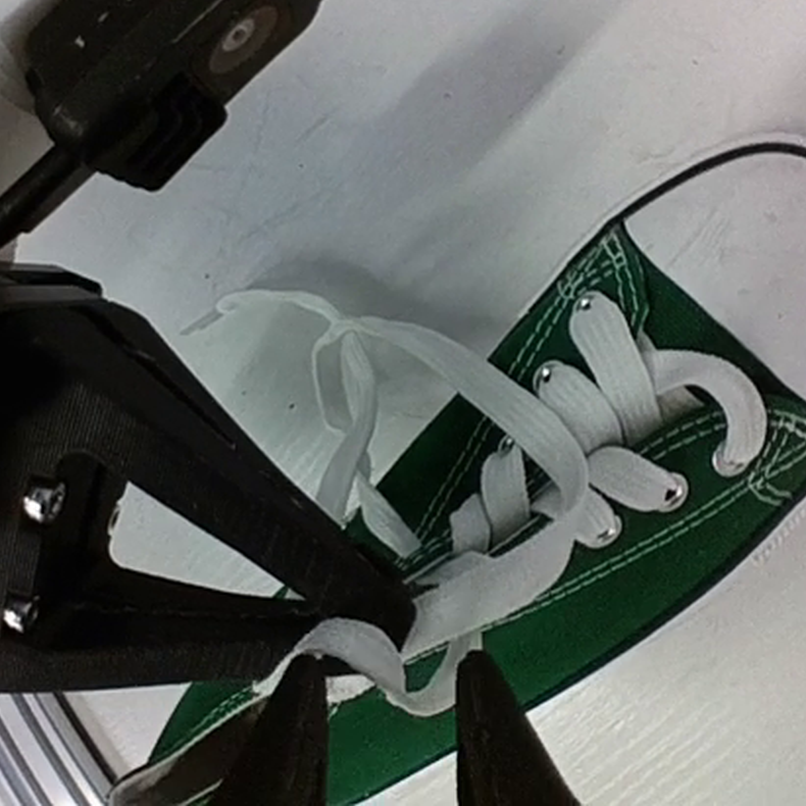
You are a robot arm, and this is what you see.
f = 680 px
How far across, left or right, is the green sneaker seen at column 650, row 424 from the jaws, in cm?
Right 5.4 centimetres.

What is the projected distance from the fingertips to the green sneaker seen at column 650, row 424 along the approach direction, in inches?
Approx. 2.2 inches.

